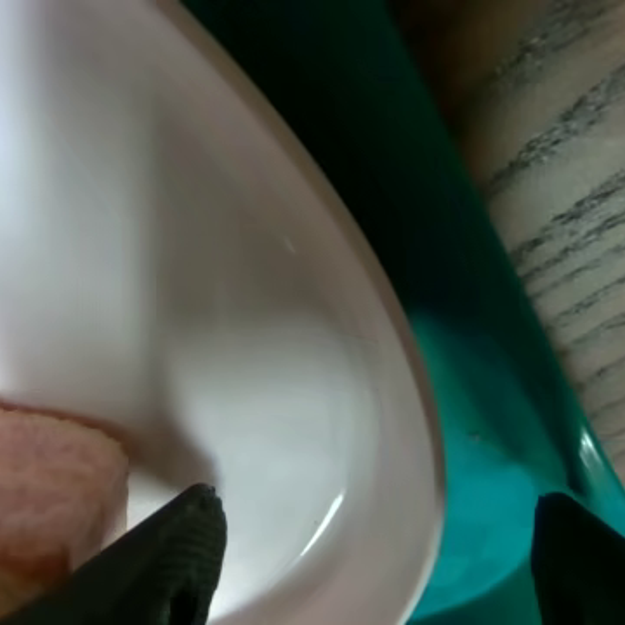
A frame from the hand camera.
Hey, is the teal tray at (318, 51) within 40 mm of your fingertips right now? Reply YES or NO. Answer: NO
